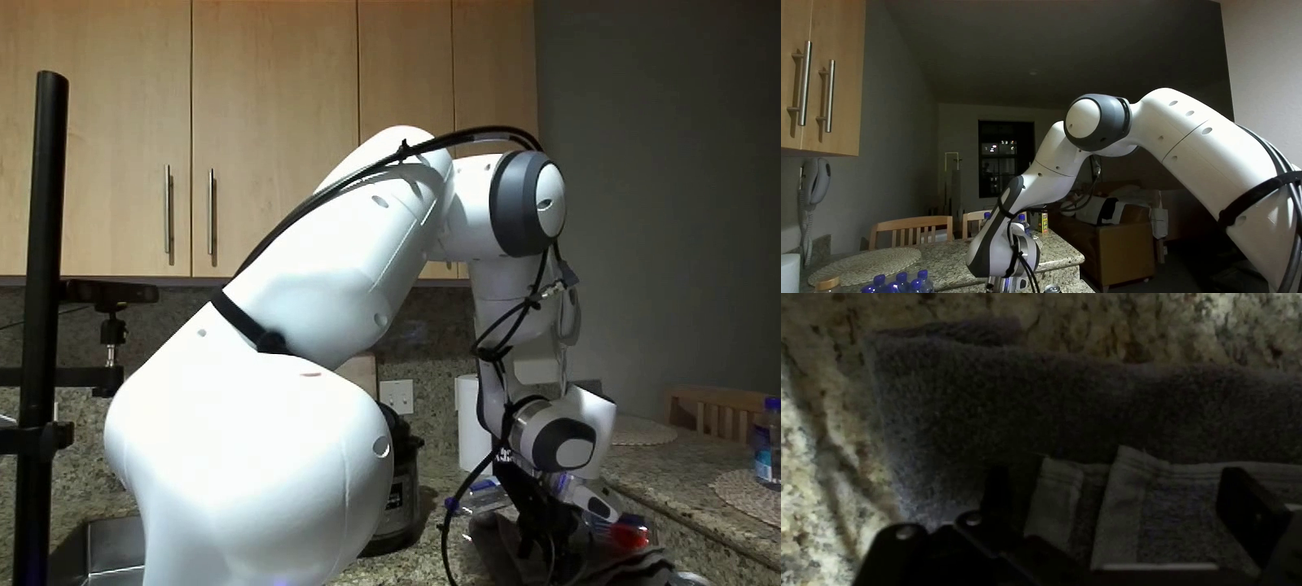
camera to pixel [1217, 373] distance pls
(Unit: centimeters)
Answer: 17.8 centimetres
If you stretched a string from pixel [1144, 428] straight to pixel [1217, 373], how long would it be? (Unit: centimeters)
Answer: 4.3 centimetres
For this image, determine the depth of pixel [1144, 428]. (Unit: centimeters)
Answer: 17.3 centimetres
